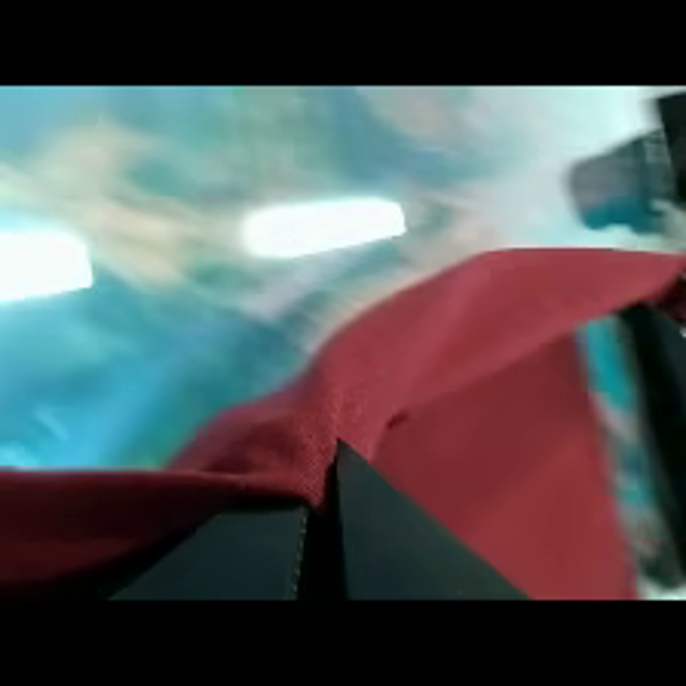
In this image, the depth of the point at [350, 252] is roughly 0.475 meters.
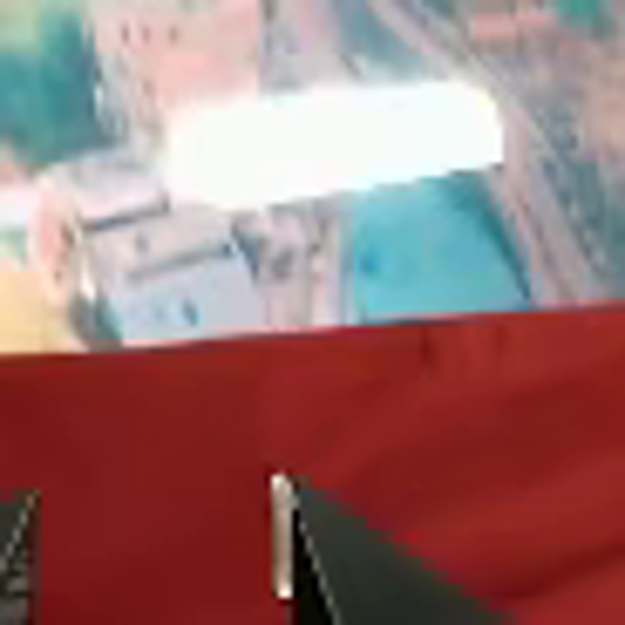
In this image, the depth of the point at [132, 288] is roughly 0.414 meters.
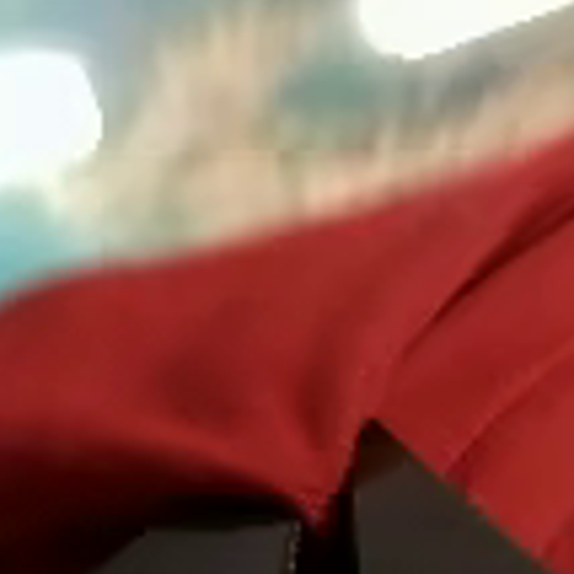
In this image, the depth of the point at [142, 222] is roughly 0.287 meters.
